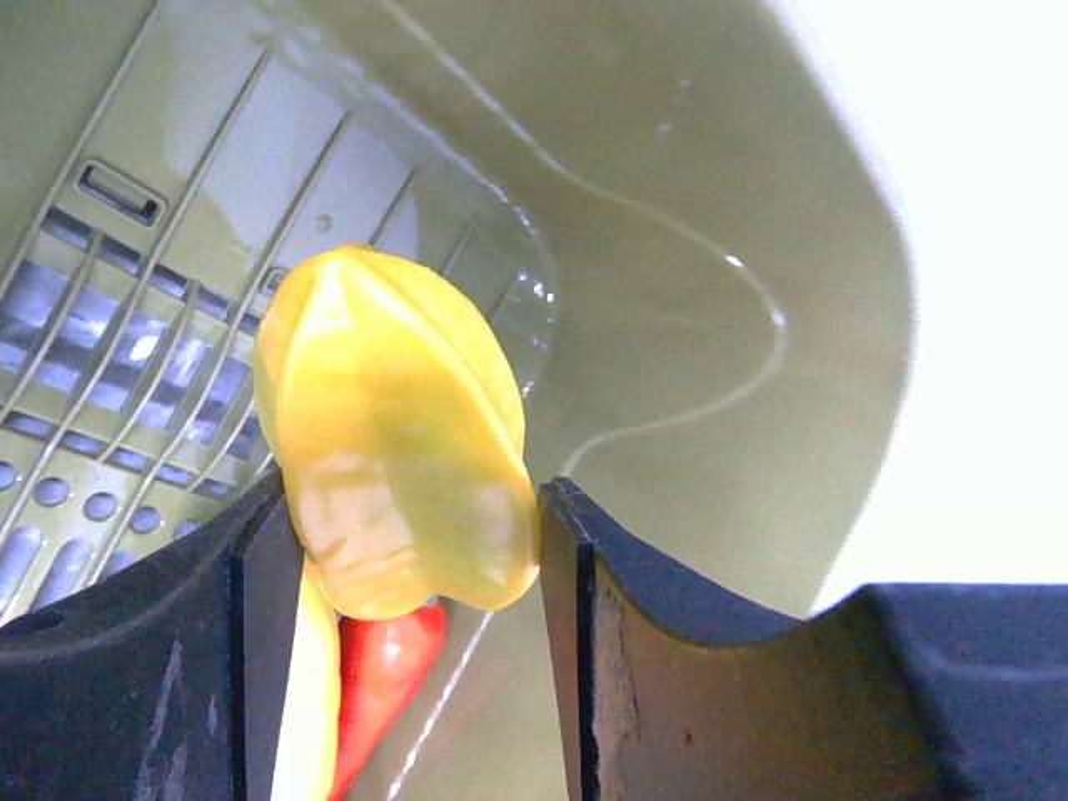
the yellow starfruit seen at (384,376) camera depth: 119 mm
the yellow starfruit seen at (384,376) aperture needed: 47 mm
